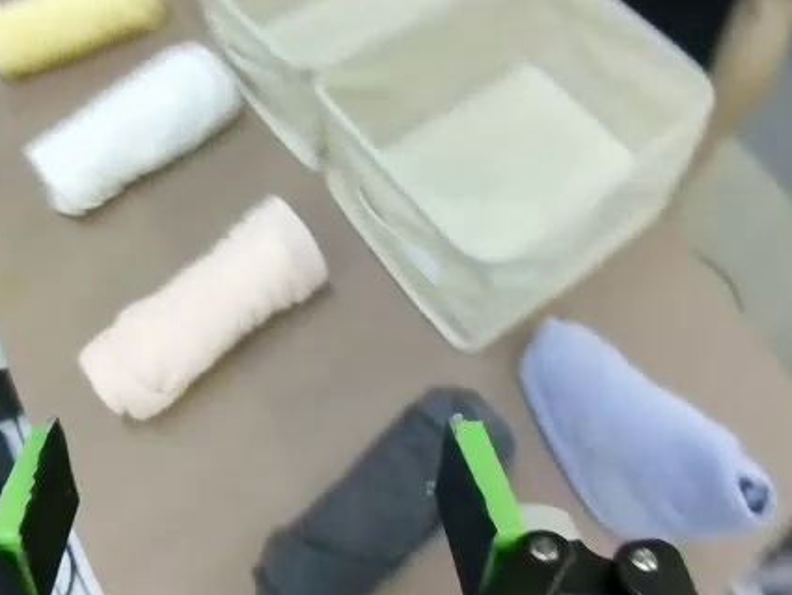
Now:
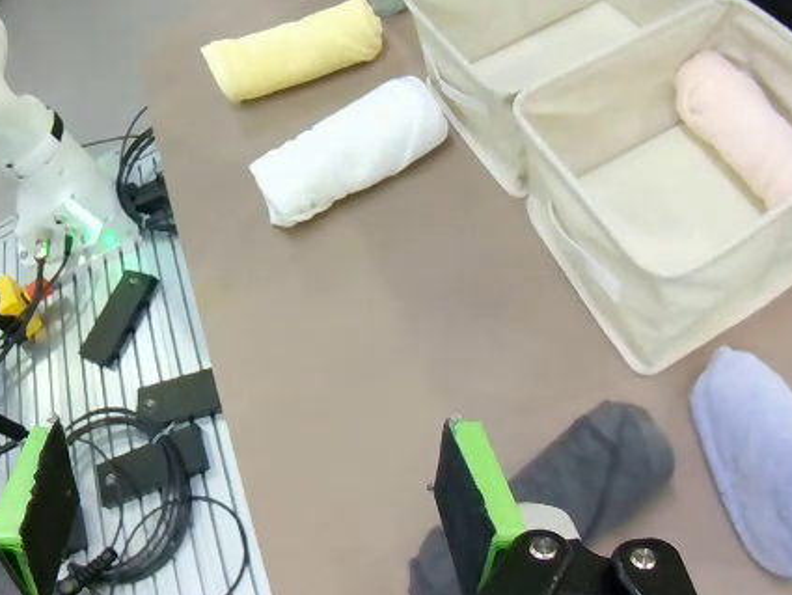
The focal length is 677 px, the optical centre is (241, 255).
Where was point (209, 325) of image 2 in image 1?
[1, 324]
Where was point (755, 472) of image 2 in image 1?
[600, 447]
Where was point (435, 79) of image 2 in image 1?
[222, 48]
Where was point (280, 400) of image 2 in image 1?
[87, 406]
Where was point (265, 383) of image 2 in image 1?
[69, 389]
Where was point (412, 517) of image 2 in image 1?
[250, 523]
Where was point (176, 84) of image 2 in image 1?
out of view
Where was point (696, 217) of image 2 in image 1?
[508, 184]
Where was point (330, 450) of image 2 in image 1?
[148, 456]
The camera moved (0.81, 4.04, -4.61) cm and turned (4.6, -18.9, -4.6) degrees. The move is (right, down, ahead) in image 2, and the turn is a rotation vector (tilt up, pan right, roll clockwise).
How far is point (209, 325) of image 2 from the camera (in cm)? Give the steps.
In image 1: (1, 324)
Lens distortion: too large to triangulate
Depth by eye ~ 71.7 cm
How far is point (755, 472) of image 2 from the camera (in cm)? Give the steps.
In image 1: (600, 447)
Lens distortion: too large to triangulate
Depth by eye ~ 34.4 cm
